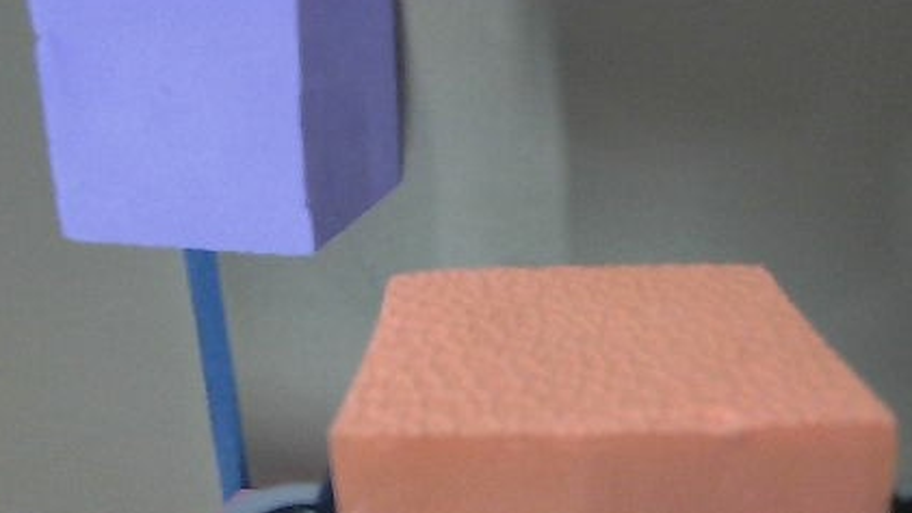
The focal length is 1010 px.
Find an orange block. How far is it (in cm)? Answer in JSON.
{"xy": [614, 479], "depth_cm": 10.6}
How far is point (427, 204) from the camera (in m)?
0.27
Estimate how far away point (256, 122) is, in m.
0.20
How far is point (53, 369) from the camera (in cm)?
31.2
